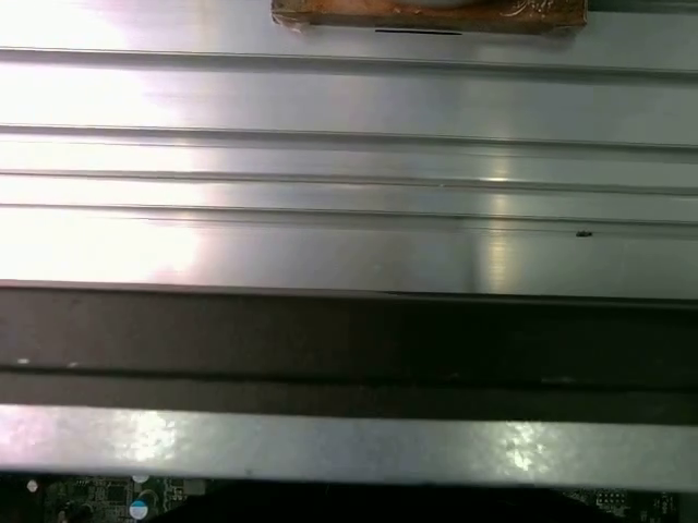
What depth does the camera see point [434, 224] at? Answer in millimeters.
225 millimeters from the camera.
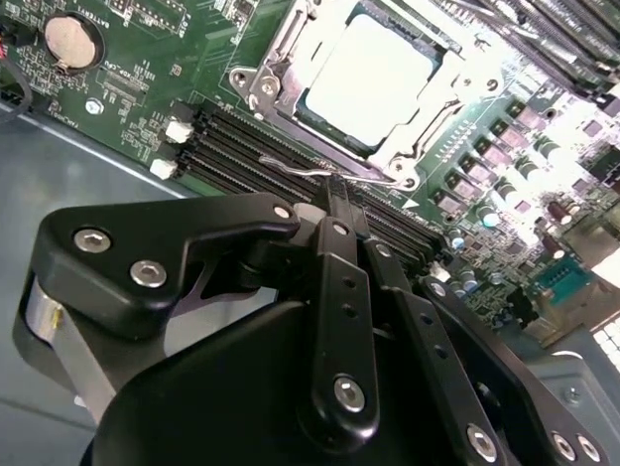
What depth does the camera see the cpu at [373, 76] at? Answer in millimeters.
161 millimeters from the camera.
